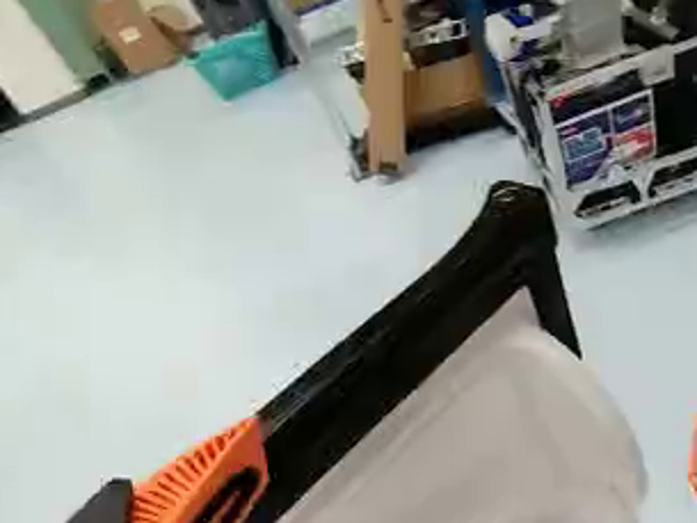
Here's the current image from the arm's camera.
With the spot at x=611, y=85 as zero, what's the depth of the spot at x=540, y=145? A rough figure will do. Answer in a sentence.
=> Along the depth axis, the spot at x=540, y=145 lies beyond the spot at x=611, y=85 by 0.2 m.
What distance is the spot at x=503, y=94 from the camera at? A rough figure will do. Answer in a sentence.
=> Looking through the camera, the spot at x=503, y=94 is about 2.0 m away.
Give me the depth of the spot at x=165, y=384. A rough figure will do. Answer in a sentence.
=> The spot at x=165, y=384 appears at a camera distance of 1.8 m.
For this image, determine the depth of the spot at x=165, y=380. A rough figure will do. Answer in a sentence.
=> The estimated depth of the spot at x=165, y=380 from the camera is 1.8 m.
what is distance of the spot at x=124, y=161 to the camera
A rough figure will do. Answer in a sentence.
=> The depth at the spot at x=124, y=161 is 4.0 m.
how far is it the spot at x=163, y=256 to the spot at x=165, y=380
A rough figure will do. Answer in a sentence.
=> The distance of the spot at x=163, y=256 from the spot at x=165, y=380 is about 0.9 m.
Estimate the true distance between the spot at x=611, y=85 and the spot at x=503, y=94. A rough figure will do. Answer in a sentence.
=> From the spot at x=611, y=85 to the spot at x=503, y=94 it is 0.8 m.
I want to know how far the spot at x=163, y=256 is from the camera. A rough figure will do. Answer in a sentence.
=> Seen from the camera, the spot at x=163, y=256 lies at a depth of 2.6 m.
